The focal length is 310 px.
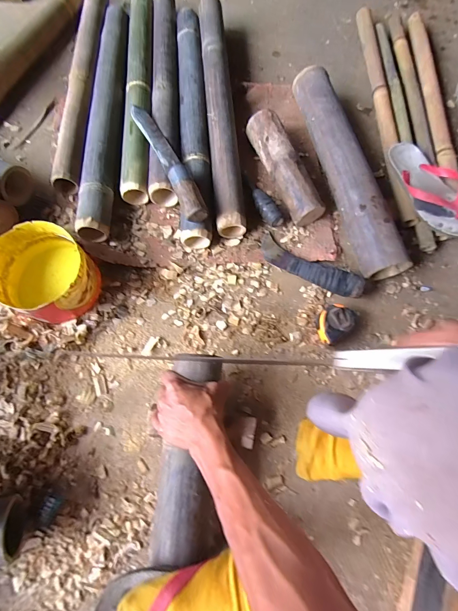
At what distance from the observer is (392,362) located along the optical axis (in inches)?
12.77

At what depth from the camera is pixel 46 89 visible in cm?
72.5

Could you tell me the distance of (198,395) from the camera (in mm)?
398

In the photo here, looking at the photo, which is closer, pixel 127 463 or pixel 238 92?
pixel 127 463

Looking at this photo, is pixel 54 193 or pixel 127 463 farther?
pixel 54 193

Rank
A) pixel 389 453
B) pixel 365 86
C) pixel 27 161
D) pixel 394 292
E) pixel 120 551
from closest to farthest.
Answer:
pixel 389 453 → pixel 120 551 → pixel 394 292 → pixel 27 161 → pixel 365 86

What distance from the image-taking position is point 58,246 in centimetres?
55.0

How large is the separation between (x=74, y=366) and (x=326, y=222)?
0.538 meters

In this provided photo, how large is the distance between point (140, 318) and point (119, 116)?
451mm

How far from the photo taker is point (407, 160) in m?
0.621

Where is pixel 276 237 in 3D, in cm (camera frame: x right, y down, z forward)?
(9.2, -13.5, 61.0)

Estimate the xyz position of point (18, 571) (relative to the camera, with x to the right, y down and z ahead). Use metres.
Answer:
(-0.291, 0.366, 0.434)

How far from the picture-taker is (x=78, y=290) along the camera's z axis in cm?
48.9

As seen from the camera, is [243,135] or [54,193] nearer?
[54,193]

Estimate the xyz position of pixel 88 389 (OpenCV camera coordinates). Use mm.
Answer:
(-232, 139, 514)

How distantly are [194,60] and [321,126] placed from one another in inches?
13.21

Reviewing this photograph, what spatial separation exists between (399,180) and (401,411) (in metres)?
0.595

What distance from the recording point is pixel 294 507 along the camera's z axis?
18.95 inches

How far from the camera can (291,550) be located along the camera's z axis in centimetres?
24.5

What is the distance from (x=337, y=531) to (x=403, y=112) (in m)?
0.820

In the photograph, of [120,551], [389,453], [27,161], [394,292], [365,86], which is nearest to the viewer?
[389,453]

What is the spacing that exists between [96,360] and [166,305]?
0.151 meters

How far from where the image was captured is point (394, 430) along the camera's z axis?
15.3 centimetres
